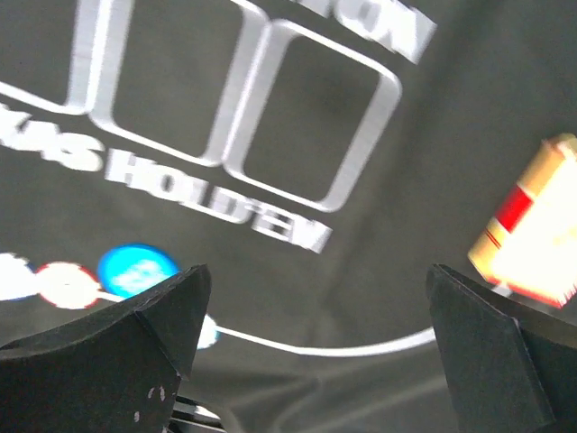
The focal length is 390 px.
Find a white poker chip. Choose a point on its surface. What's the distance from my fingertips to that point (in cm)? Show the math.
Where the fingertips would meet: pixel (317, 270), depth ≈ 14.9 cm
White poker chip: pixel (68, 284), depth ≈ 27.3 cm
Ahead = object depth - fingertip depth = 27.3 - 14.9 = 12.4 cm
Right of the fingertips ≈ -17.8 cm
Down from the fingertips ≈ 2.6 cm
Distance = √(ahead² + right² + down²) = √(12.4² + (-17.8)² + 2.6²) = 21.8 cm
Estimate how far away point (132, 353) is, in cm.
9.2
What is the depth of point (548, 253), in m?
0.253
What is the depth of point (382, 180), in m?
0.247
